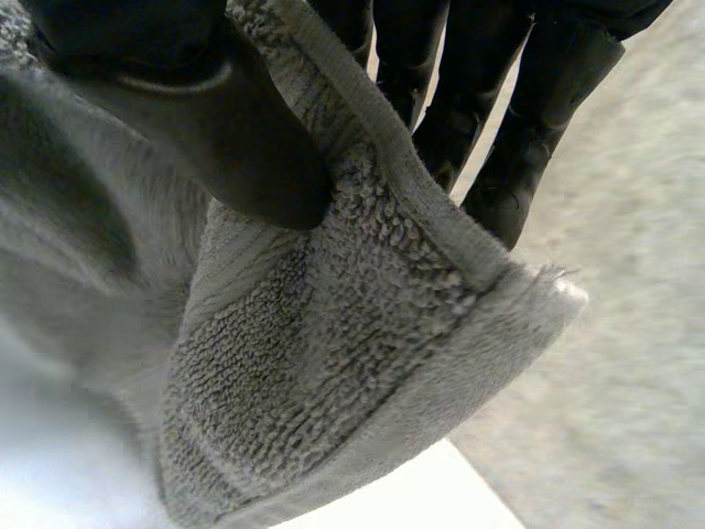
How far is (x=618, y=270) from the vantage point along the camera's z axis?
633mm

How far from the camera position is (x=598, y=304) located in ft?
2.108

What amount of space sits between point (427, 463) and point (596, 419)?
25.6cm

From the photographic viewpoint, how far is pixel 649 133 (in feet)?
2.047

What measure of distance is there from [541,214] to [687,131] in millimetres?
216

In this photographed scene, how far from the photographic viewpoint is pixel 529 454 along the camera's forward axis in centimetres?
67.1

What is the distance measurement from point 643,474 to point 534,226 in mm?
385

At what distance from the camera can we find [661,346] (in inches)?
23.61

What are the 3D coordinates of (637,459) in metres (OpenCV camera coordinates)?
(0.407, 0.279, 0.605)

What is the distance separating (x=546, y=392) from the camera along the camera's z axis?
666mm

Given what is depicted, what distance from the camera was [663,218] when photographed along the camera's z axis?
0.606 m

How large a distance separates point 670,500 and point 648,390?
146mm

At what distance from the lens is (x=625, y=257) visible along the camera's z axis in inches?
24.76

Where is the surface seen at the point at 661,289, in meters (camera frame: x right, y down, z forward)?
(0.439, 0.040, 0.603)
